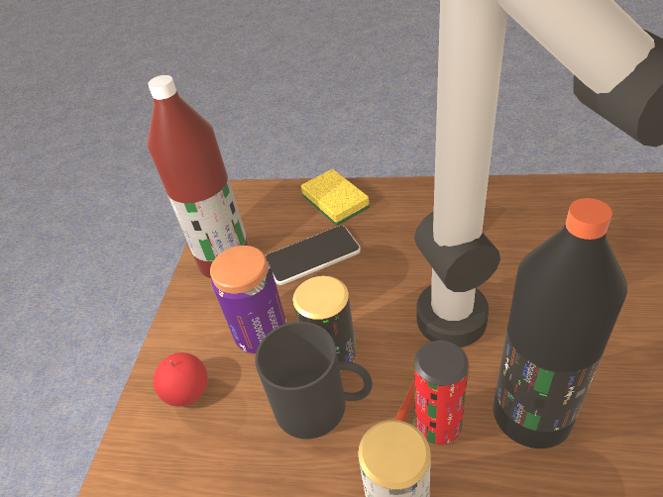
Give the depth of pixel <397, 384> relative to the camera. I need it in metres. Roughly is fine.
Answer: ~0.69 m
Say the depth of pixel <466, 303>. I need it in metres. Roughly is fine.
Answer: ~0.69 m
For my depth test, please say which of the bottle at pixel <558, 328> and the phone at pixel <312, 254> is the farther object.
Answer: the phone
